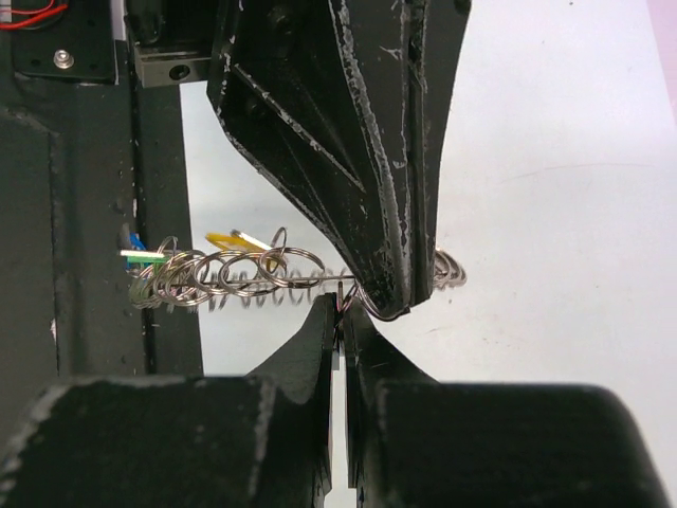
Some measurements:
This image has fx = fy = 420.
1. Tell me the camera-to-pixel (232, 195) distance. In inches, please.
~14.6 inches
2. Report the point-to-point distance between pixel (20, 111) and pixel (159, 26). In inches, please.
~11.7 inches
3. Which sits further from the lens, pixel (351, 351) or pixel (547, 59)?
pixel (547, 59)
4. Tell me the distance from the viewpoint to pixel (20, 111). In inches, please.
~12.6 inches
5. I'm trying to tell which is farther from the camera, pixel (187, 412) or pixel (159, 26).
pixel (159, 26)
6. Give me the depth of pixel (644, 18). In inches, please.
~24.7 inches
